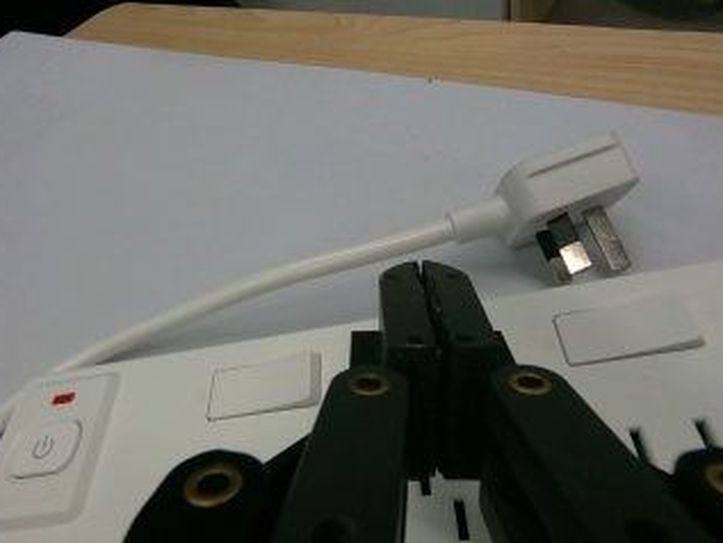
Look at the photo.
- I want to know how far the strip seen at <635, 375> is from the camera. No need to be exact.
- approximately 10 cm
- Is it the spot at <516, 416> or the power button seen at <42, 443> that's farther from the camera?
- the power button seen at <42, 443>
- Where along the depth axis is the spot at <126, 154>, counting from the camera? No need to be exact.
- approximately 26 cm
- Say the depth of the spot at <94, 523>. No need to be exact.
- approximately 11 cm
